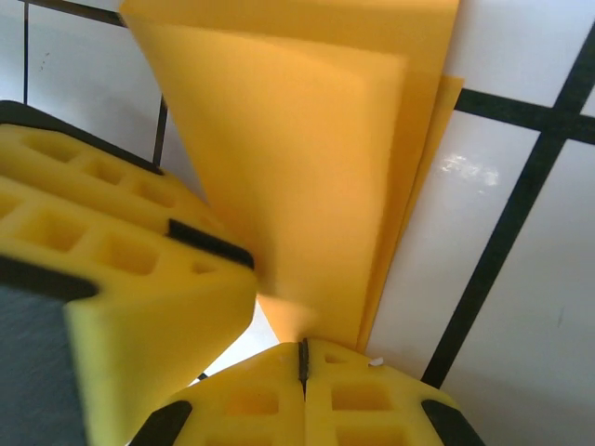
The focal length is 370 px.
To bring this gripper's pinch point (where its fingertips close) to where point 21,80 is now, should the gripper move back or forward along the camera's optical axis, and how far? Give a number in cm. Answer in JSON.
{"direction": "forward", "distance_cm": 7.4}

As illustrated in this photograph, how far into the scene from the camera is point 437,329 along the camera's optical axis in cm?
7.5

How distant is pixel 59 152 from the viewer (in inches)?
3.31

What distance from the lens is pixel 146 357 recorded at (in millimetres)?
61

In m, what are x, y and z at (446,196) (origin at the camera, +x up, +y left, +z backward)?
(0.006, -0.029, -0.070)

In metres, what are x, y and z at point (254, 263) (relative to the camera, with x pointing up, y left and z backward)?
(-0.009, 0.011, -0.093)

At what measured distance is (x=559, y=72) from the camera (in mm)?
58

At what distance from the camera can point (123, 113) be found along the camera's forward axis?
126 millimetres

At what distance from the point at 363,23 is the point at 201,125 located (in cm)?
4.4

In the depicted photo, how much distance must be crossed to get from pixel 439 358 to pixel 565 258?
31mm

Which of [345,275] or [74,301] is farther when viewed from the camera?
[345,275]

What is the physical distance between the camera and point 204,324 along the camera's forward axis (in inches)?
2.82

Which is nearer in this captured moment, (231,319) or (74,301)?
(74,301)

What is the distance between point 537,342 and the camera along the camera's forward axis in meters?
0.065

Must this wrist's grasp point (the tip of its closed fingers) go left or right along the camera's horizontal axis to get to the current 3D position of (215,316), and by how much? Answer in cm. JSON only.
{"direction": "left", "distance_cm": 1.8}

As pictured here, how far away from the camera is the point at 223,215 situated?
0.096 metres

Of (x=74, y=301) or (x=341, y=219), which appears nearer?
(x=74, y=301)

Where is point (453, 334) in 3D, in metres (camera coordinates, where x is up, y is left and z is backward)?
(-0.021, -0.031, -0.073)

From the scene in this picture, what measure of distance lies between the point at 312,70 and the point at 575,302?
0.204ft

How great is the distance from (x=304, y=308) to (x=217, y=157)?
43mm

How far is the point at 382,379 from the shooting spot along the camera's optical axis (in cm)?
7.0

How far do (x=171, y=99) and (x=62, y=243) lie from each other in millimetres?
46

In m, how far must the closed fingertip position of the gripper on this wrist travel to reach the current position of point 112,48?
0.120

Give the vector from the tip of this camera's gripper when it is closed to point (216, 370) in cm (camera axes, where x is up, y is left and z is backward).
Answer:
(-1.1, 2.8, -2.4)
